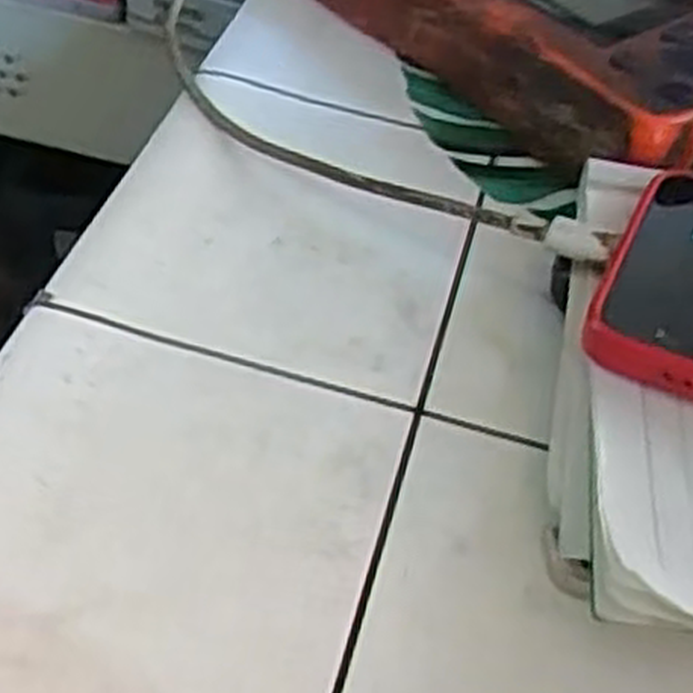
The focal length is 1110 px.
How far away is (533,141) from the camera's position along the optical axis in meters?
0.348

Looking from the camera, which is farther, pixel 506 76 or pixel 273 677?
pixel 506 76

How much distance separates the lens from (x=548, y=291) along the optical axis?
1.003ft

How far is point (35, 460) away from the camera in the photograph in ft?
0.823

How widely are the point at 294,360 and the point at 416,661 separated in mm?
87

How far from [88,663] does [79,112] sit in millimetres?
531

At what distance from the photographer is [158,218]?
1.031ft

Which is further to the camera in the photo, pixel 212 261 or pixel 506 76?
pixel 506 76

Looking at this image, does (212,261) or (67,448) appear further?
(212,261)

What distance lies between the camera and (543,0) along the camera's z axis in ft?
1.141

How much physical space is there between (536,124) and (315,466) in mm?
141

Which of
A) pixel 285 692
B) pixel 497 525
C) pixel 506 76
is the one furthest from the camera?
pixel 506 76

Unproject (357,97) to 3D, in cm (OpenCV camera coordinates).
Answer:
(0.4, -8.3, 36.7)

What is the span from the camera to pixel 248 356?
0.283m

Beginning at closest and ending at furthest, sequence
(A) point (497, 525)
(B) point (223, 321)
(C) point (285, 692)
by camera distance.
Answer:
(C) point (285, 692)
(A) point (497, 525)
(B) point (223, 321)

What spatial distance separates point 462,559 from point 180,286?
10.6cm

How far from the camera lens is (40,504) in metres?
0.243

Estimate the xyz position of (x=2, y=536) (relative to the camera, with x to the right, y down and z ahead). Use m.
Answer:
(-0.074, 0.041, 0.237)

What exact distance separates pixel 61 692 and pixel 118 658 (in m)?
0.013

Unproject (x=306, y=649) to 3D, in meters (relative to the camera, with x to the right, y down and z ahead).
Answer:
(-0.008, 0.062, 0.229)

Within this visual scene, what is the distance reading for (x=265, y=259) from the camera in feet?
1.013

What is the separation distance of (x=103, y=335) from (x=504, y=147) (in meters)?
0.148

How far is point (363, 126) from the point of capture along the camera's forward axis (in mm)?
367
